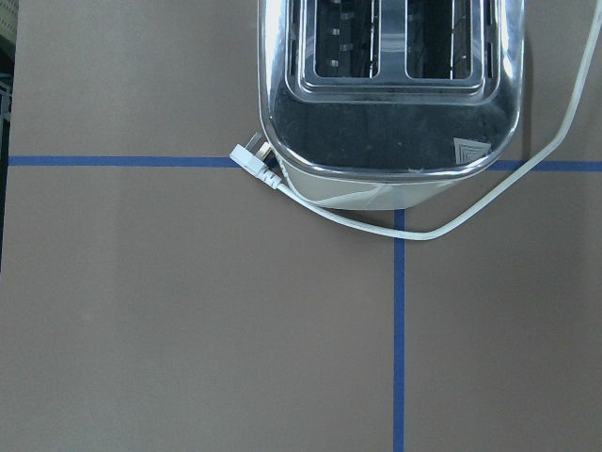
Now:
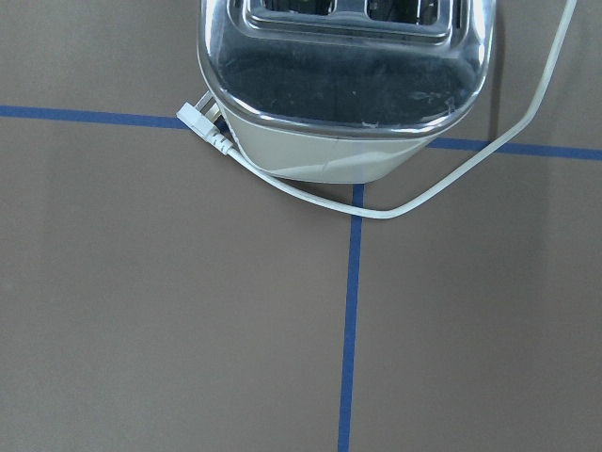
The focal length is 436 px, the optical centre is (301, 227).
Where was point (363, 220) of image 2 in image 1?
[405, 242]
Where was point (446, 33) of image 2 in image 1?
[479, 84]
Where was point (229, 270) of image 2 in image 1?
[283, 295]
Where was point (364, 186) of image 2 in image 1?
[405, 211]
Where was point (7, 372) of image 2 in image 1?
[89, 395]
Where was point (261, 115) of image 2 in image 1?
[317, 167]
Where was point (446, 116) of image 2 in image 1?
[484, 157]
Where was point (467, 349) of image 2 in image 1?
[514, 361]
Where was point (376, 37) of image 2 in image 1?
[417, 93]
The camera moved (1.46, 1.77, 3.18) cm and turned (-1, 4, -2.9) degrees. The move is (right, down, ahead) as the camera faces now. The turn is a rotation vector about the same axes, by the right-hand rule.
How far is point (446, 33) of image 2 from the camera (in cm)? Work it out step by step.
Match in image 1: (479, 84)
Lens distortion: small
Corrected for the turn = (479, 84) rotated by (1, -4, 2.9) degrees = (452, 88)
Disparity in y = 88 − 33 = 55 px
Pixels from centre = 88 − 227 = -139 px
Depth = (focal length × move down − pixels from centre × move ahead) ÷ disparity = (436 × 1.77 − (-139) × 3.18) ÷ 55 = (771.72 − (-442.02)) ÷ 55 = 1213.74 ÷ 55 = 22.1 cm
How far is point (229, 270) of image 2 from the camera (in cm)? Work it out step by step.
Match in image 1: (283, 295)
Lens distortion: small
Corrected for the turn = (283, 295) rotated by (1, -4, 2.9) degrees = (249, 286)
Disparity in x = 249 − 229 = 20 px
Pixels from centre = 249 − 301 = -52 px
Depth = (focal length × move right − pixels from centre × move ahead) ÷ disparity = (436 × 1.46 − (-52) × 3.18) ÷ 20 = (636.56 − (-165.36)) ÷ 20 = 801.92 ÷ 20 = 40.1 cm
